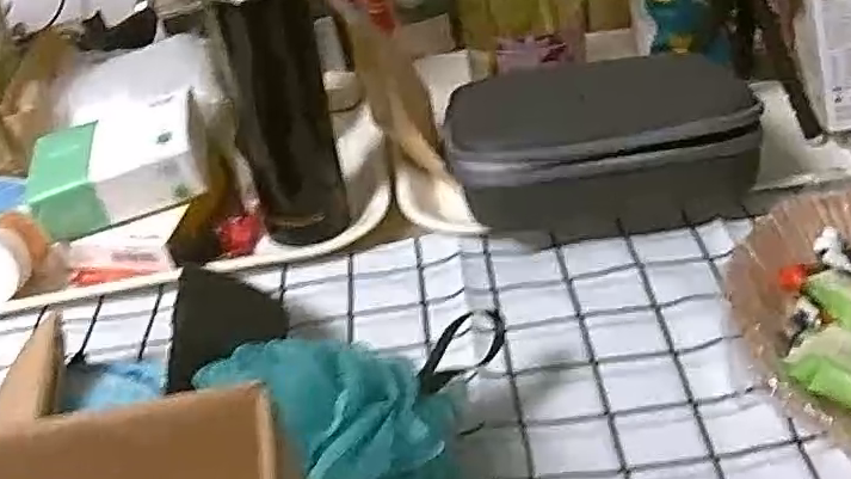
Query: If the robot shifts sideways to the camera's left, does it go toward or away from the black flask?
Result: Toward
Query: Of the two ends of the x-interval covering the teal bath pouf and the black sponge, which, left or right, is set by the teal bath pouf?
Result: Right
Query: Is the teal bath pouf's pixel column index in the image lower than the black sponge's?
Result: No
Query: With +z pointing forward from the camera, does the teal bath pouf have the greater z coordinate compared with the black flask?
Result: No
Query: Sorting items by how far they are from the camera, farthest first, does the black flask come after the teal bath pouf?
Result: No
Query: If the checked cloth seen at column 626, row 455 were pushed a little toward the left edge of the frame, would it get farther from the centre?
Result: No
